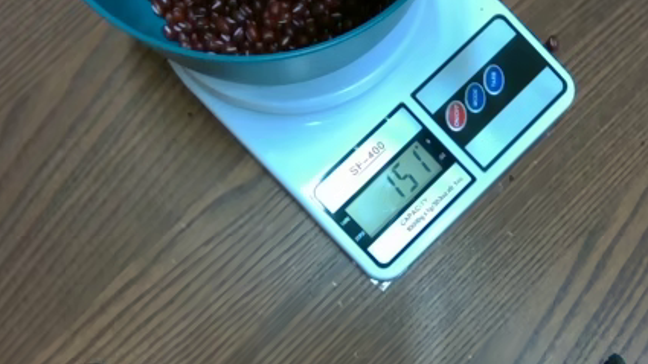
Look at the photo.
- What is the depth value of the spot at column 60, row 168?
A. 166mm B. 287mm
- B
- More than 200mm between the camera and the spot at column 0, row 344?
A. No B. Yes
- B
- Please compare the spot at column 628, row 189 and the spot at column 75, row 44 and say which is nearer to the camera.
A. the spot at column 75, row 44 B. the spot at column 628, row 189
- B
